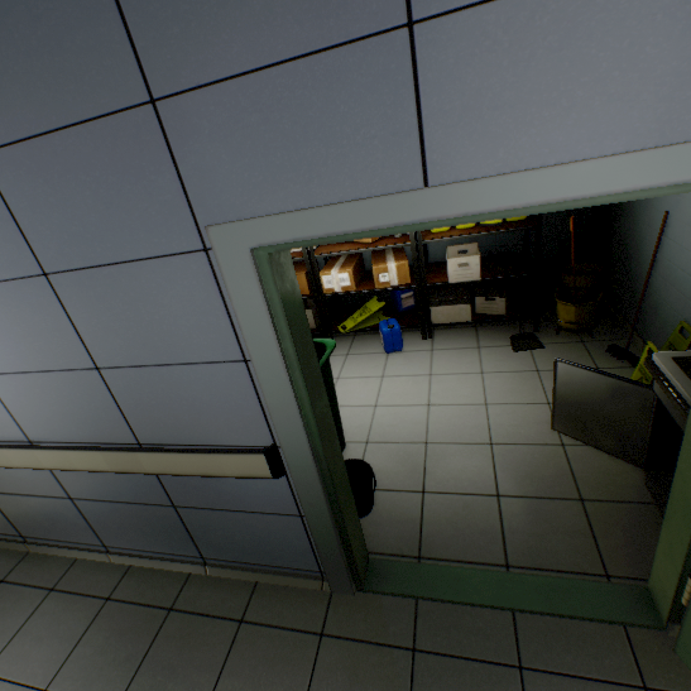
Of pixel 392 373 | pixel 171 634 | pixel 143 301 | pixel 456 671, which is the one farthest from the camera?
pixel 392 373

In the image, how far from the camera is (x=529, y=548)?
96.7 inches

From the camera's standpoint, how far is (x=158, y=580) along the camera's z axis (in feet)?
8.89

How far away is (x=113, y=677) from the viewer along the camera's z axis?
7.35 feet

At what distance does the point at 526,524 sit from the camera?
2593mm

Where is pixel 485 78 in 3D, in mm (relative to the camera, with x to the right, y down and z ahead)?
(366, -700, 1060)

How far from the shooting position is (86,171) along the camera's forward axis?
4.67 feet

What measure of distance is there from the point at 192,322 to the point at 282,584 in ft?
5.96

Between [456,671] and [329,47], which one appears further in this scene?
[456,671]

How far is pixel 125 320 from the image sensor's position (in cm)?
174

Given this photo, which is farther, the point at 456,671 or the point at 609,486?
the point at 609,486

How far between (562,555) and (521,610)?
1.44ft

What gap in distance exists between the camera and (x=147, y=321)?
5.65ft

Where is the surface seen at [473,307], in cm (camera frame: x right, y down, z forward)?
(152, -46, 489)

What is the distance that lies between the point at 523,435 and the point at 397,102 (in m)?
2.83

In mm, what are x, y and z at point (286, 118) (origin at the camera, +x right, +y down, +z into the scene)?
(-182, -687, 1203)

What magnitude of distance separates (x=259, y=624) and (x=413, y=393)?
2.31 metres

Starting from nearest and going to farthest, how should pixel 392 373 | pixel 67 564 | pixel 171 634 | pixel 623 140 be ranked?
pixel 623 140
pixel 171 634
pixel 67 564
pixel 392 373

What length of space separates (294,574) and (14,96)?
2.65m

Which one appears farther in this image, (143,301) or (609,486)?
(609,486)

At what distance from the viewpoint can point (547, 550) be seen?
2.43 metres

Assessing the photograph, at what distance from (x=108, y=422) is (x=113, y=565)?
1442 millimetres

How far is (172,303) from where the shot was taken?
164 cm
